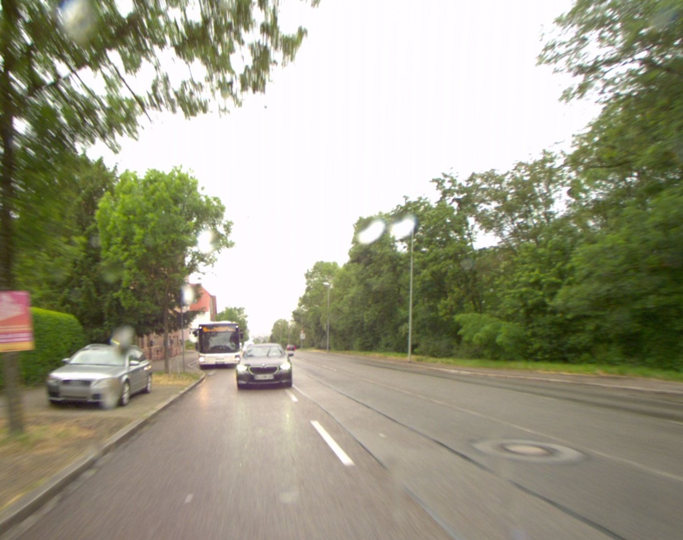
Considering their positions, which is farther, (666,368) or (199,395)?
(666,368)

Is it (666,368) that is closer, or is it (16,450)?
(16,450)

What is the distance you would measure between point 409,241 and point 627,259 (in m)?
20.0

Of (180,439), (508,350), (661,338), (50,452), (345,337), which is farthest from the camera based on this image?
(345,337)

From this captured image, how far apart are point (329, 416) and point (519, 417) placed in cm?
406

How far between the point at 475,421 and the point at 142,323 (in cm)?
1481

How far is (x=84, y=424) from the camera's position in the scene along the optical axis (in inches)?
296

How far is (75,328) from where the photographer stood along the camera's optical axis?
15.5 meters

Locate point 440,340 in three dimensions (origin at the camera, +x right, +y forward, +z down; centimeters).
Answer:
(777, 3912, 601)

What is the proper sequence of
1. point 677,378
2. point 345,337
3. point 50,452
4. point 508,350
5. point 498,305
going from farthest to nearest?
point 345,337 → point 498,305 → point 508,350 → point 677,378 → point 50,452

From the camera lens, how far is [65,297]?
1670cm

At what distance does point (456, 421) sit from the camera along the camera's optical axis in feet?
30.7

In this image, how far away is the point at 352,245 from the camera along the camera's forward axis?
57.3 m

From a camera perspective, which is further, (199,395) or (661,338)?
(661,338)

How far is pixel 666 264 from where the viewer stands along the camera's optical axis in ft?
68.8

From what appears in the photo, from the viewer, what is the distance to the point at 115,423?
7.85 meters

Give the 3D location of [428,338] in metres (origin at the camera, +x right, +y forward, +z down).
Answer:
(7.01, 40.43, 6.07)

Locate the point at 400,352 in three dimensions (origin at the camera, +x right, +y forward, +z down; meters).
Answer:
(5.75, 48.17, 8.69)

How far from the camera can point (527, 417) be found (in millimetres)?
10211

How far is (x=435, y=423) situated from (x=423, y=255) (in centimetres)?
2791

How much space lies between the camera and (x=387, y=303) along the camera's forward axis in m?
50.6

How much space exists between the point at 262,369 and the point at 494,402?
276 inches

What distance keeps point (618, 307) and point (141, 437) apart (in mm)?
21692
